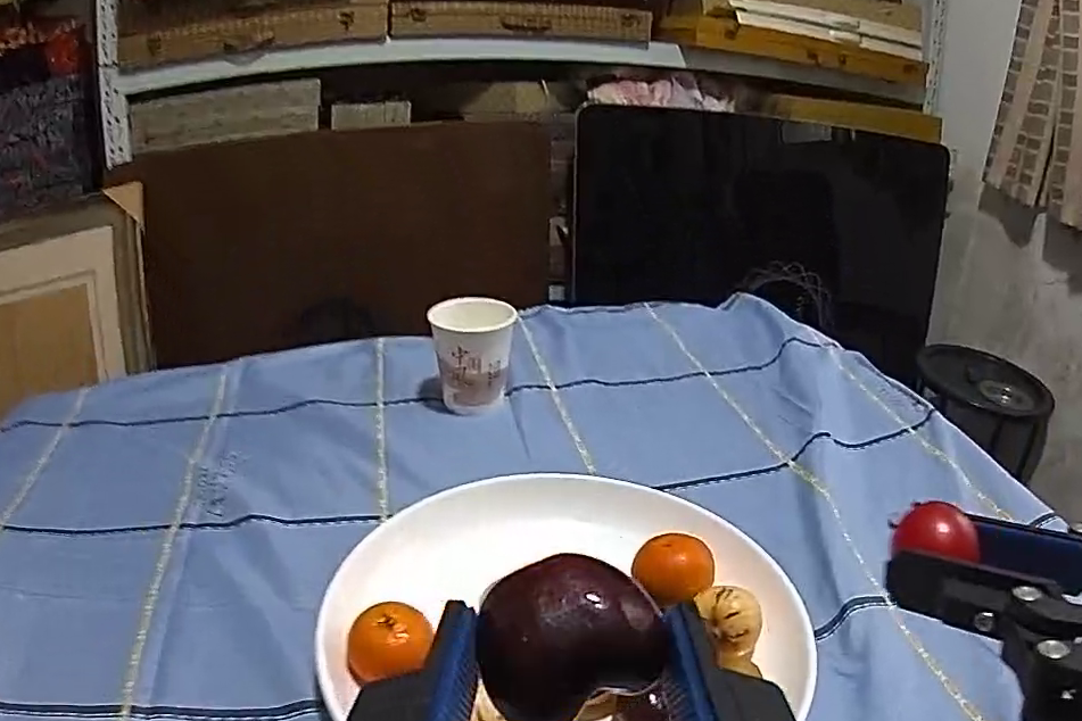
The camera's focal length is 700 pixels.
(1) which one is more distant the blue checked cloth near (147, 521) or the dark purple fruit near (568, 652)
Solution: Looks like the blue checked cloth.
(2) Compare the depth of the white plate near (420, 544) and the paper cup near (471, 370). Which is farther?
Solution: The paper cup is the farther one.
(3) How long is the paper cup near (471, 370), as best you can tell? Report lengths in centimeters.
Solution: My estimate is 9.4 centimeters.
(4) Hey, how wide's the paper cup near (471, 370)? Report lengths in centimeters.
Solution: About 6.3 centimeters across.
